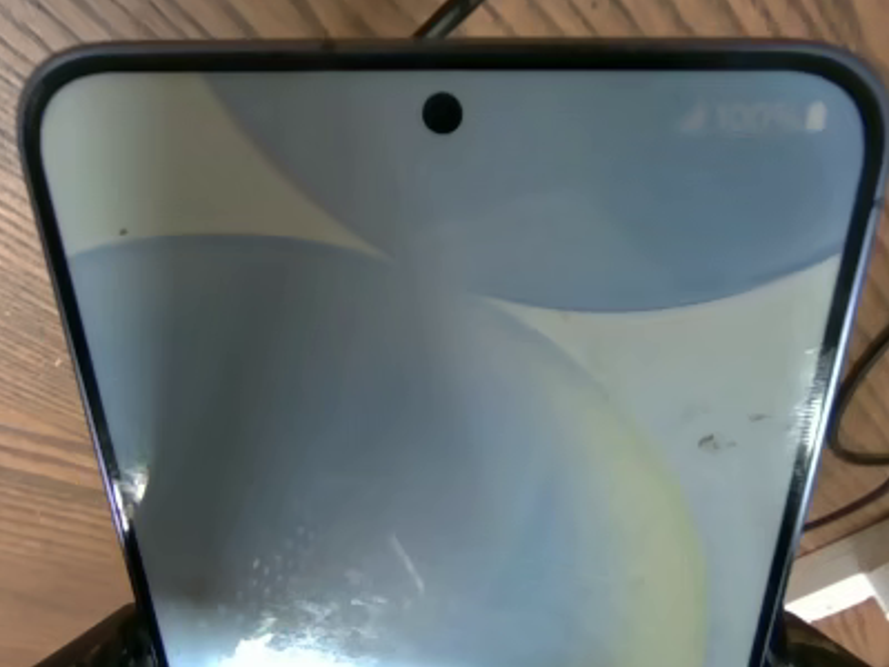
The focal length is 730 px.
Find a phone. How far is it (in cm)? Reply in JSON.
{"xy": [458, 272], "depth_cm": 6.6}
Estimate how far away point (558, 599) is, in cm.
8.2
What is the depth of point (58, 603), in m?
0.324
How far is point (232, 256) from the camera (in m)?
0.067
